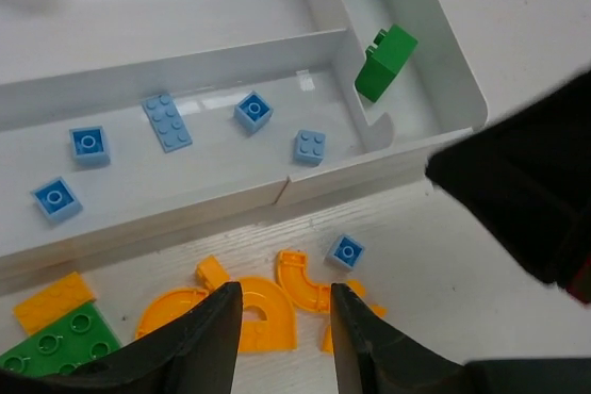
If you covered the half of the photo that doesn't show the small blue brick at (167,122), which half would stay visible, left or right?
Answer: Left
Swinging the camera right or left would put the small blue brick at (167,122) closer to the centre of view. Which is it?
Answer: Left
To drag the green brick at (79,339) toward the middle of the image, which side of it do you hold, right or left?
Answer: Right
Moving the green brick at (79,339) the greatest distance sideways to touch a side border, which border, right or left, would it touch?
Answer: Right
